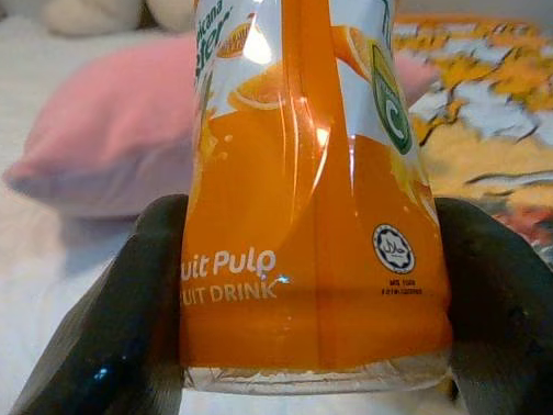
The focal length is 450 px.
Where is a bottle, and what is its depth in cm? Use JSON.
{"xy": [309, 157], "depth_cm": 6.8}
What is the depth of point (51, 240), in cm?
40.0
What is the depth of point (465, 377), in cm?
7.2
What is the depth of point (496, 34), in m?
1.060
